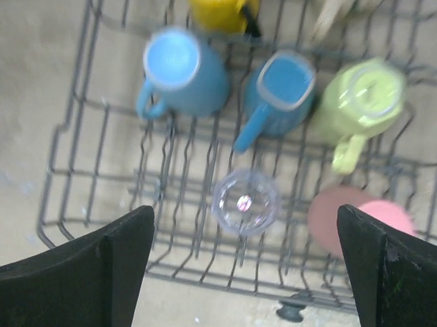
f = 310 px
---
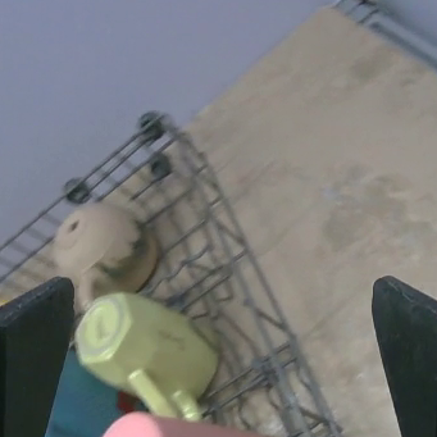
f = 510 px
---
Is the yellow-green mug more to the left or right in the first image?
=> right
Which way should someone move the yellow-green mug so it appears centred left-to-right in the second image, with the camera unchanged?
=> right
